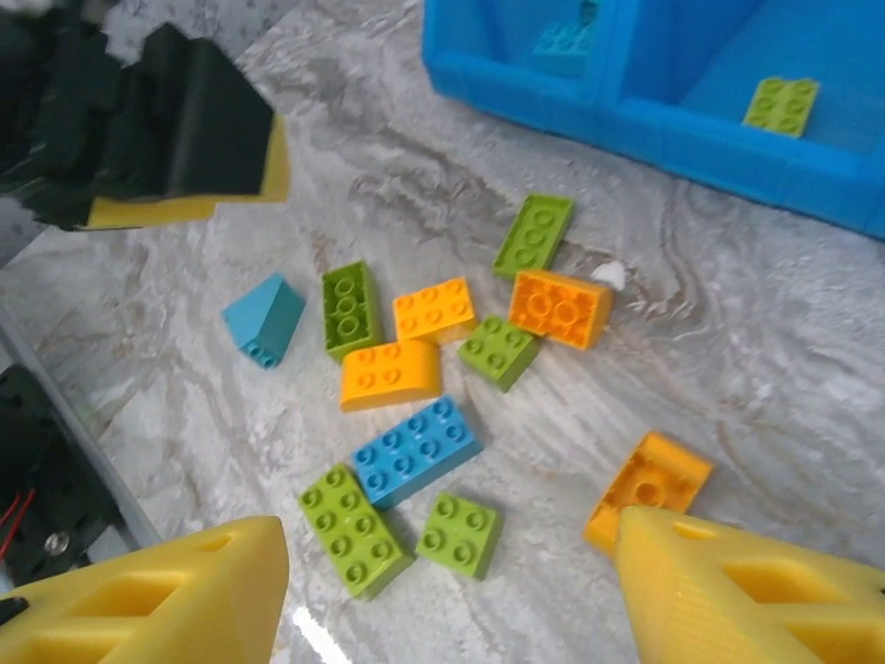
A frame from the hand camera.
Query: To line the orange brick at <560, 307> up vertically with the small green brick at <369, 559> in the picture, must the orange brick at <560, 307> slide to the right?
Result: no
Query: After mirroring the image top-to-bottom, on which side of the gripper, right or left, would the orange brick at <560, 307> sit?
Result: right
